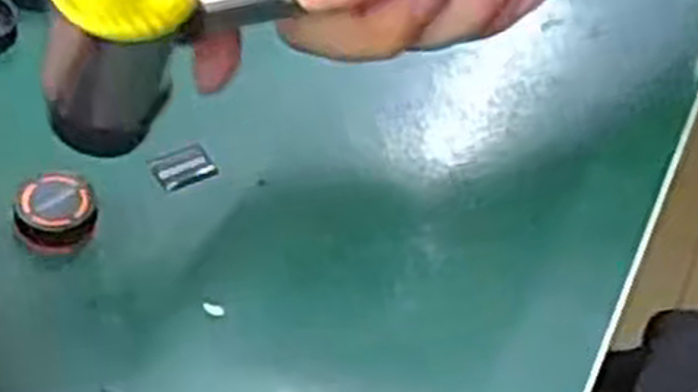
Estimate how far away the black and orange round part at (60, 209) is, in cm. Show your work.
Edge pixels: (12, 211), (98, 211)
Real size ≈ 2.7 cm
Size in the image = 98 - 12 = 86 px
Focal length ≈ 1130 px
Depth = focal length * real size / size in the image = 1130 * 2.7 / 86 = 35.5 cm
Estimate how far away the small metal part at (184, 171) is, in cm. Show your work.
Edge pixels: (156, 182), (211, 157)
Real size ≈ 2.0 cm
Size in the image = sqrt((211 - 156)^2 + (182 - 157)^2) = 60 px
Depth = focal length * real size / size in the image = 1130 * 2.0 / 60 = 37.7 cm
